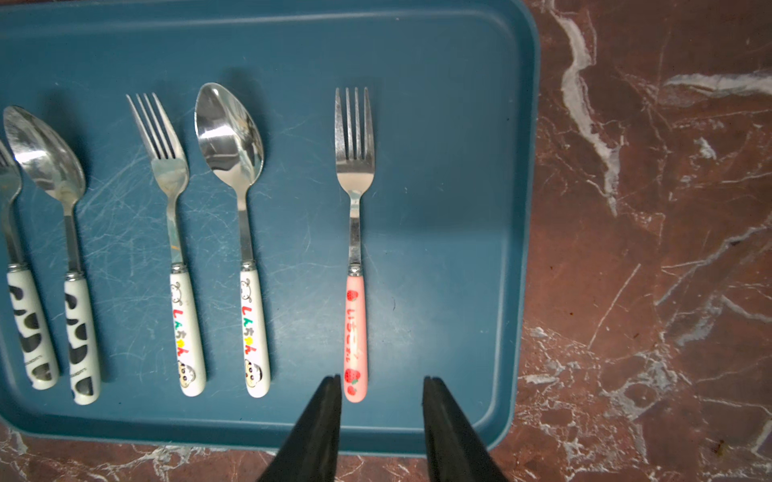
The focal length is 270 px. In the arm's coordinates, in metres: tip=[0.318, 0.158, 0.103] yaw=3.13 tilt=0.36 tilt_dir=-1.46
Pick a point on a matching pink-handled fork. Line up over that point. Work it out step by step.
Matching pink-handled fork: at (355, 149)
Going straight down, the gripper lands at: (387, 305)
Error right in the image ≈ -0.021 m
Error up in the image ≈ 0.093 m
Image right, in the arm's axes = (cos(yaw), sin(yaw)) = (cos(3.13), sin(3.13)) = (-1.000, 0.012)
Image up, in the arm's axes = (-sin(yaw), cos(yaw)) = (-0.012, -1.000)
Move = error right × image right + error up × image up = -0.021 × (-1.000, 0.012) + 0.093 × (-0.012, -1.000) = (0.020, -0.093) m
New position = tip + move = (0.318, 0.158) + (0.020, -0.093) = (0.338, 0.065) m
Length of the move = √(0.020² + (-0.093)²) = 0.095 m
Lined up to begin with (within 0.02 m)? 0.095 ≥ 0.02, so no
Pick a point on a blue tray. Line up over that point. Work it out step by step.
Blue tray: at (443, 59)
Going straight down, the gripper lands at: (387, 305)
Error right in the image ≈ 0.031 m
Error up in the image ≈ 0.140 m
Image right, in the arm's axes = (cos(yaw), sin(yaw)) = (cos(3.13), sin(3.13)) = (-1.000, 0.012)
Image up, in the arm's axes = (-sin(yaw), cos(yaw)) = (-0.012, -1.000)
Move = error right × image right + error up × image up = 0.031 × (-1.000, 0.012) + 0.140 × (-0.012, -1.000) = (-0.033, -0.140) m
New position = tip + move = (0.318, 0.158) + (-0.033, -0.140) = (0.285, 0.018) m
Length of the move = √((-0.033)² + (-0.140)²) = 0.144 m
Lined up to begin with (within 0.02 m)? 0.144 ≥ 0.02, so no
